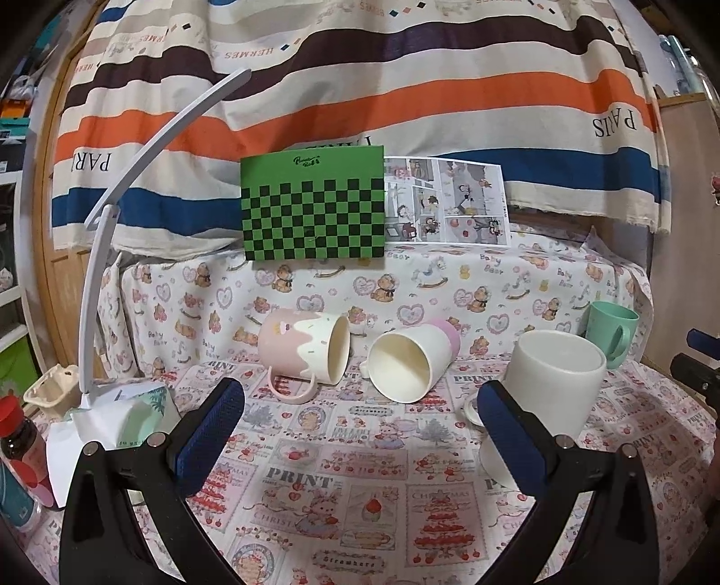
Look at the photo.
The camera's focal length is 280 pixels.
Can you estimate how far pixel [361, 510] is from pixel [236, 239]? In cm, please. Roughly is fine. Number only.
39
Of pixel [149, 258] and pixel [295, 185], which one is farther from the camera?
pixel [149, 258]
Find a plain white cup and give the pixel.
[549, 383]
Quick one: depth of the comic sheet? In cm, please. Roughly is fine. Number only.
42
